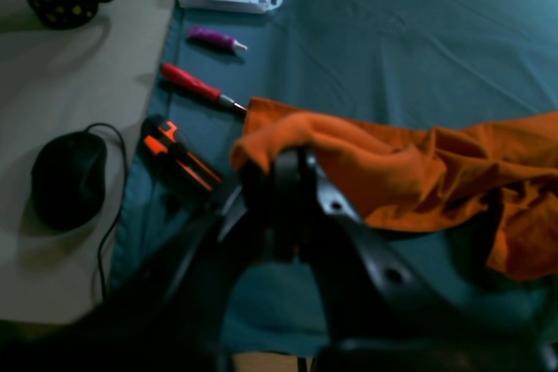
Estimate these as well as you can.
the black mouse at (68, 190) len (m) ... 0.100
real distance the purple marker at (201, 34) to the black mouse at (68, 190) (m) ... 0.258
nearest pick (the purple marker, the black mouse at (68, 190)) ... black mouse
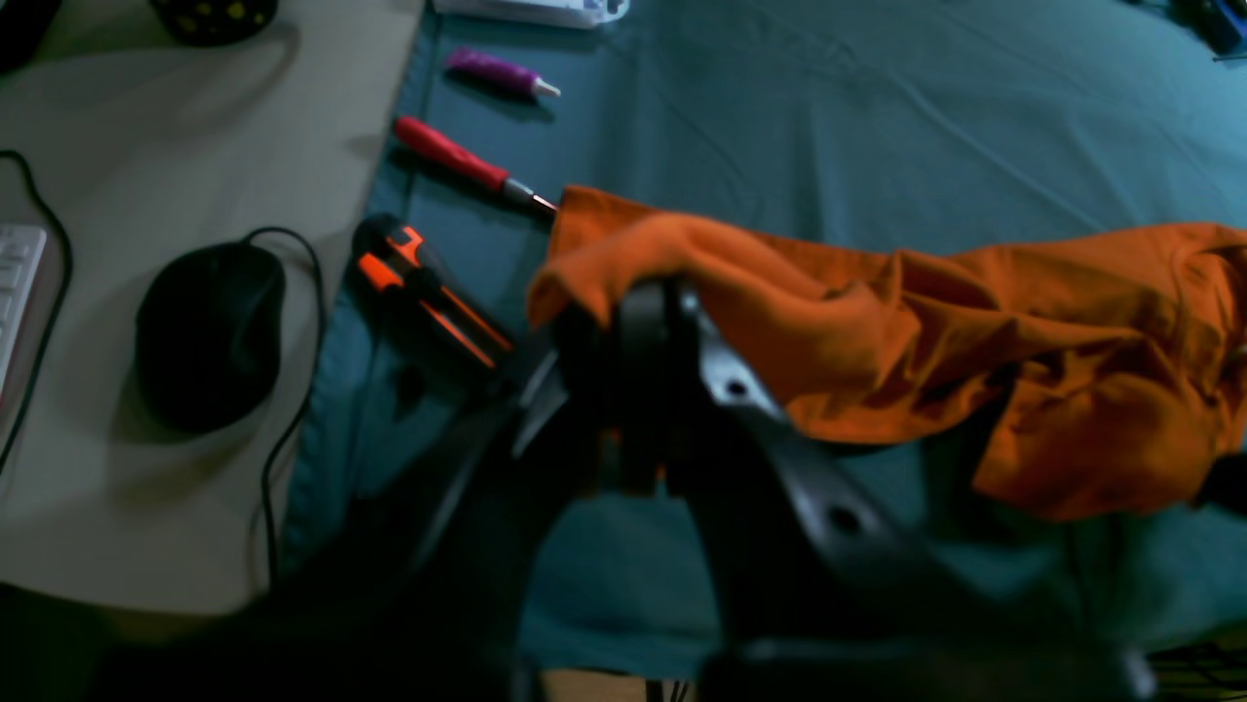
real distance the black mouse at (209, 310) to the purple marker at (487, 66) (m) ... 0.241
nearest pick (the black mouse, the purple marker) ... black mouse
